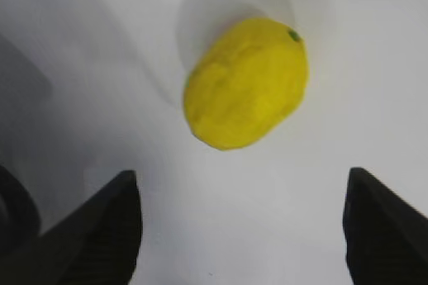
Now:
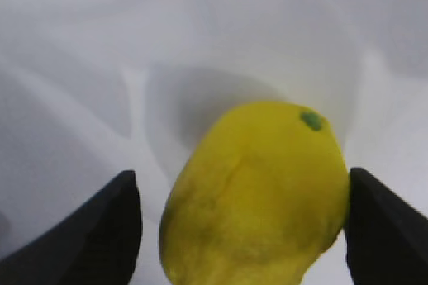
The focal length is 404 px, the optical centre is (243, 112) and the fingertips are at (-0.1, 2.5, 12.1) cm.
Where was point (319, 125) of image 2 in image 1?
[298, 38]
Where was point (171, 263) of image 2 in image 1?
[192, 100]
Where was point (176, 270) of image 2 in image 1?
[194, 105]
